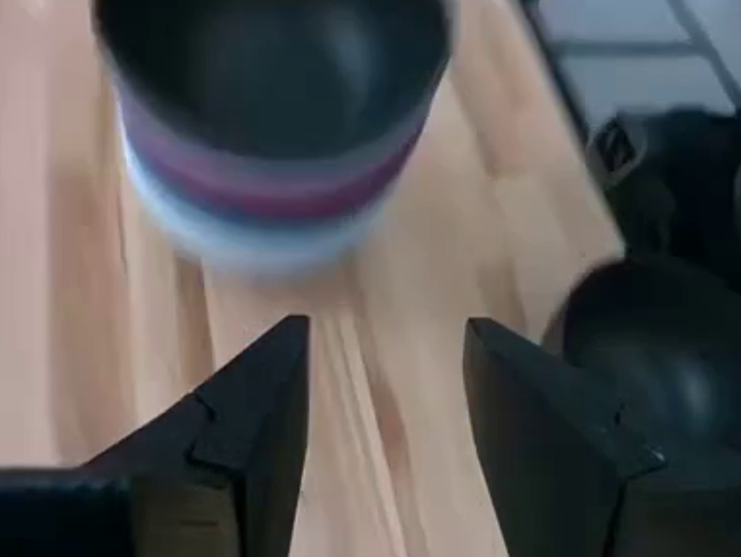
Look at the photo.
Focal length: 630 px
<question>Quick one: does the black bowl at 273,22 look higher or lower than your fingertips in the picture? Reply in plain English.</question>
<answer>In the picture, the black bowl at 273,22 appears higher than the fingertips.</answer>
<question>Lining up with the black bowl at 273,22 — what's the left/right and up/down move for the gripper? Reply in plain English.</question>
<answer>43 millimetres to the left and 50 millimetres up, then it's aligned.</answer>
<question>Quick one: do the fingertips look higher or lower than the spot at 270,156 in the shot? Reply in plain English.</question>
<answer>The fingertips are lower in the shot.</answer>
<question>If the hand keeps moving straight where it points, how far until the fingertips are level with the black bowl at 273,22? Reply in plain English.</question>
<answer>Close to 218 millimetres.</answer>
